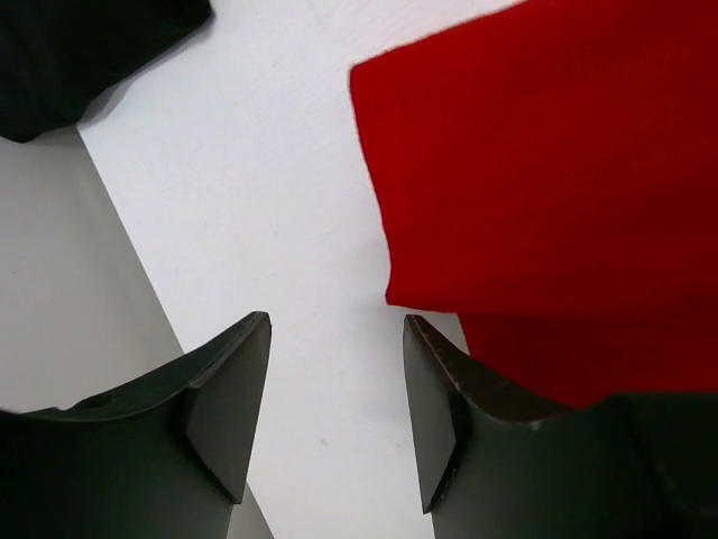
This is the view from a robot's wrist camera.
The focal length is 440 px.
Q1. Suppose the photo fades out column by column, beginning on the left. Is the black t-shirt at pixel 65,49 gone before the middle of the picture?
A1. yes

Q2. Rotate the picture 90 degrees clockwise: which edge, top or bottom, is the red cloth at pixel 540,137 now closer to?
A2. bottom

